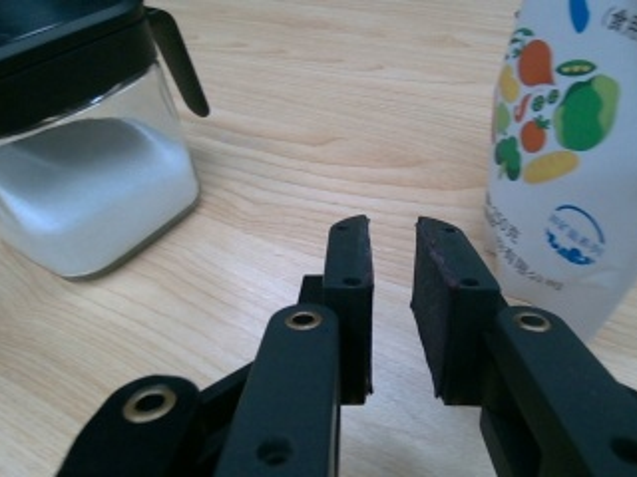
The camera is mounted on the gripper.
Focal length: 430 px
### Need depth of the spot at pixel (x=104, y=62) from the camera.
In this image, the depth of the spot at pixel (x=104, y=62) is roughly 14.5cm.

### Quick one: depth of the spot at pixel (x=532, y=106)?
Measured from the camera, the spot at pixel (x=532, y=106) is 12.5cm away.

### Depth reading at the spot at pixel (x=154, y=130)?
Relative to the camera, the spot at pixel (x=154, y=130) sits at a depth of 17.9cm.

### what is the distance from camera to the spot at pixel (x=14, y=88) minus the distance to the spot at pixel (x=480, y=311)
From the camera, the spot at pixel (x=14, y=88) is more distant than the spot at pixel (x=480, y=311) by 6.0cm.

